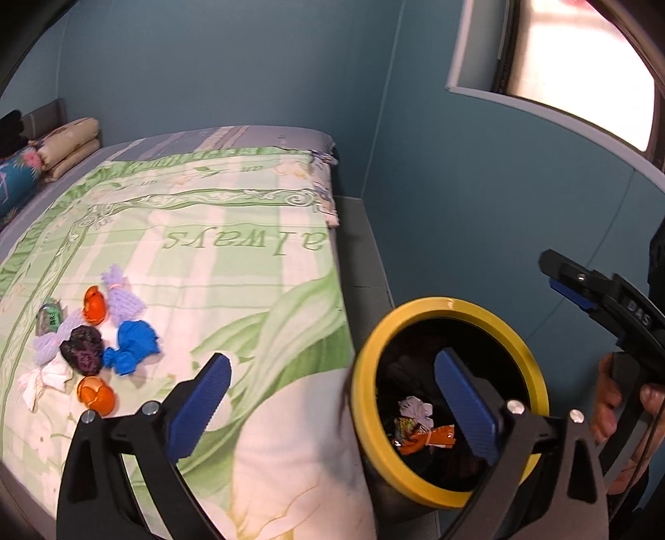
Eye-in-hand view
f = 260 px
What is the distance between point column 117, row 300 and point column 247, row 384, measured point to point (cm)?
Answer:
About 25.2 centimetres.
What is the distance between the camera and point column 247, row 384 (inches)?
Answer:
About 10.9 inches.
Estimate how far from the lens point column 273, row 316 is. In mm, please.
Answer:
About 354 millimetres.
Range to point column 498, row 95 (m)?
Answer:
About 0.382 metres.
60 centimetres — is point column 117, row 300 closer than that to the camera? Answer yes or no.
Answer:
Yes.
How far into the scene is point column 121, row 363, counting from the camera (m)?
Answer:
About 0.225 metres.
